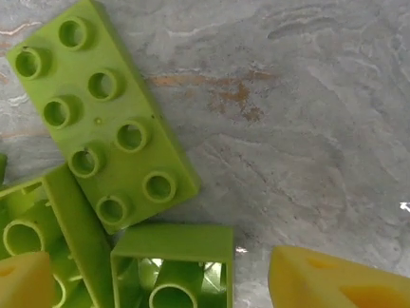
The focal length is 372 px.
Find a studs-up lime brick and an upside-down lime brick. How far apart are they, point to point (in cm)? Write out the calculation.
Studs-up lime brick: at (100, 111), depth ~ 10.6 cm
Upside-down lime brick: at (175, 292), depth ~ 10.2 cm
Difference in the image plane ~ 5.4 cm
Depth difference = 10.6 - 10.2 = 0.4 cm
Total distance = sqrt(difference in the image plane**2 + depth difference**2) = sqrt(5.4**2 + 0.4**2) = 5.4 cm
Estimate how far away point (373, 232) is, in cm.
10.5
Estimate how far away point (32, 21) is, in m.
0.117
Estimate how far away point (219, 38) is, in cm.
10.5
